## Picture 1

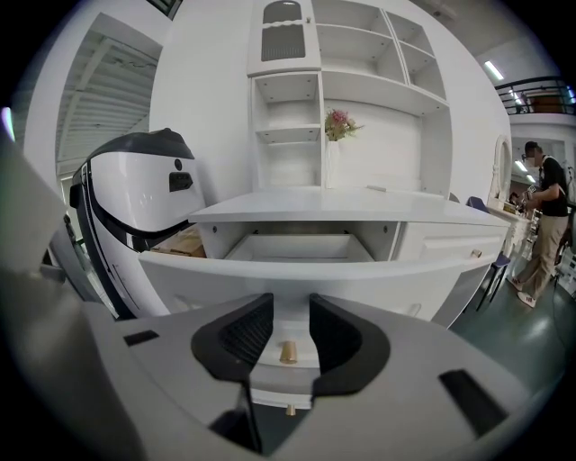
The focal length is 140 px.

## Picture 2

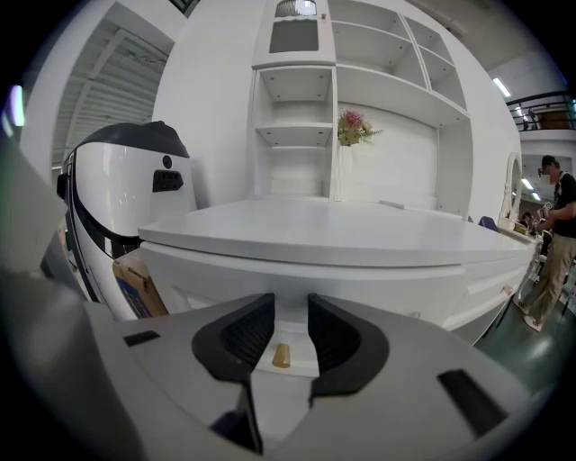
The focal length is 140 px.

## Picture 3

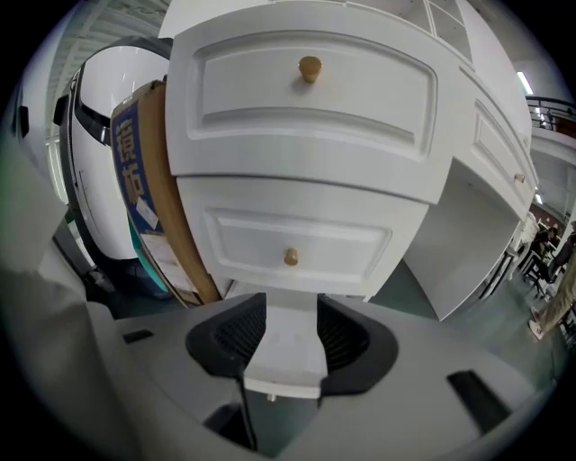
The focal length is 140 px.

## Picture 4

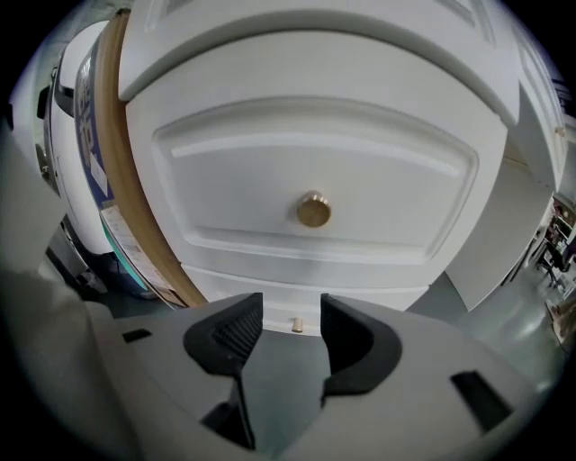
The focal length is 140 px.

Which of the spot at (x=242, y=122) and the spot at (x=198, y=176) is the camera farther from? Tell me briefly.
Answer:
Probably the spot at (x=198, y=176).
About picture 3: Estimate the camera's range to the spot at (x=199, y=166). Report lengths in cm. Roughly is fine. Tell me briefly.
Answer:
14 centimetres from the camera.
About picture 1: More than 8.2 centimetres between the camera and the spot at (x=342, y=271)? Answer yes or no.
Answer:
Yes.
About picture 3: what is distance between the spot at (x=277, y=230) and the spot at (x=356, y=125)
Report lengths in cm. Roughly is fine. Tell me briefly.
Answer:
Close to 16 centimetres.
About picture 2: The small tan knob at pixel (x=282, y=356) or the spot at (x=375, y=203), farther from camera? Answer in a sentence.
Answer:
The more distant is the spot at (x=375, y=203).
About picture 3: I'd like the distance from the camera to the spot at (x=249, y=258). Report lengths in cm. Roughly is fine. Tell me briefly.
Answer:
Maybe 23 centimetres.
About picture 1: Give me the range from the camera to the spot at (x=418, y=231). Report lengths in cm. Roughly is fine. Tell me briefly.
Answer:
19 centimetres.
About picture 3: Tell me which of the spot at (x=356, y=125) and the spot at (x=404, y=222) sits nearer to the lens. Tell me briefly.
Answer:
The spot at (x=356, y=125), it seems.
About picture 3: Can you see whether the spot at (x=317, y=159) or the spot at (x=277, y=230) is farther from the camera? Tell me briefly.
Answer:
The spot at (x=277, y=230), by depth.
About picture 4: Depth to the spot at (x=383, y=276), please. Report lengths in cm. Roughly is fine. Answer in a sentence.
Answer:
It's 13 centimetres away.
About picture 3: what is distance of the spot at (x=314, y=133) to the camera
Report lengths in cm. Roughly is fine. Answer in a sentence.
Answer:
I'd say 12 centimetres.
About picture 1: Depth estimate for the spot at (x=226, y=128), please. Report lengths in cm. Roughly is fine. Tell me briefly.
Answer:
About 66 centimetres.
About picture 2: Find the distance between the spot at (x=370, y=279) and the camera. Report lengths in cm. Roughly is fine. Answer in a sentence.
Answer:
I'd estimate 9 centimetres.
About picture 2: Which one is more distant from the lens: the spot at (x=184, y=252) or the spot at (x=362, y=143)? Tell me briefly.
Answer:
The spot at (x=362, y=143), by depth.
